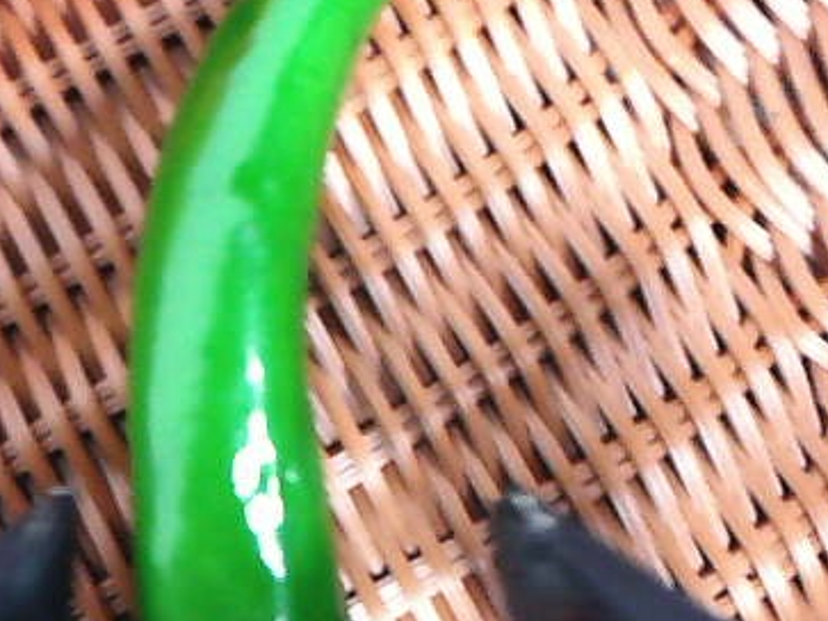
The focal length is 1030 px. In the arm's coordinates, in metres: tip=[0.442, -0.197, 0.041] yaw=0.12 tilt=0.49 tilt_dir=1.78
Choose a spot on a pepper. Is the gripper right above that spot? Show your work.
Pepper: at (238, 453)
Going straight down, the gripper lands at: (288, 523)
Error right in the picture ≈ -0.006 m
Error up in the picture ≈ 0.009 m
Picture right, in the arm's axes = (cos(yaw), sin(yaw)) = (cos(0.12), sin(0.12)) = (0.993, 0.120)
Picture up, in the arm's axes = (-sin(yaw), cos(yaw)) = (-0.120, 0.993)
Move = error right * picture right + error up * picture up = -0.006 * (0.993, 0.120) + 0.009 * (-0.120, 0.993) = (-0.007, 0.008) m
New position = tip + move = (0.442, -0.197) + (-0.007, 0.008) = (0.435, -0.189) m
Length of the move = sqrt((-0.007)^2 + 0.008^2) = 0.011 m
Lined up (within 0.02 m)? 0.011 < 0.02, so yes
